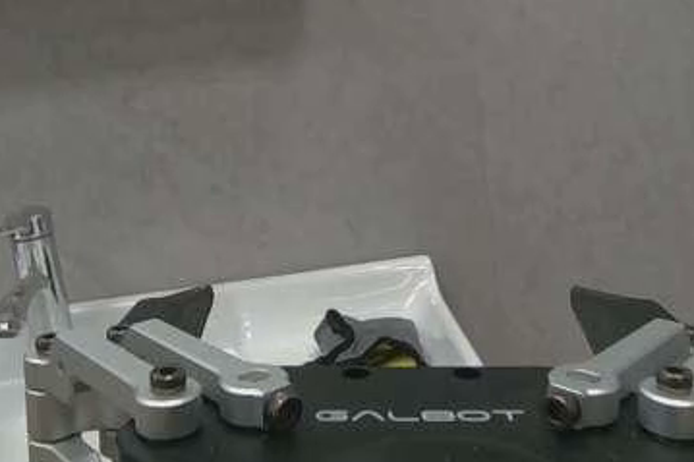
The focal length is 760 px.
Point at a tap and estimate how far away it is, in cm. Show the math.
Position in the image: (28, 294)
Edge pixels: (12, 214), (31, 335)
Size in pixels = √((31 − 12)² + (335 − 214)²) = 122 px
Real size ≈ 12.4 cm
Depth = focal length × real size ÷ size in pixels = 760 × 12.4 ÷ 122 = 77.2 cm
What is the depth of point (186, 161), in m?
0.84
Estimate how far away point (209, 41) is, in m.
0.83
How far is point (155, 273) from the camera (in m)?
0.84
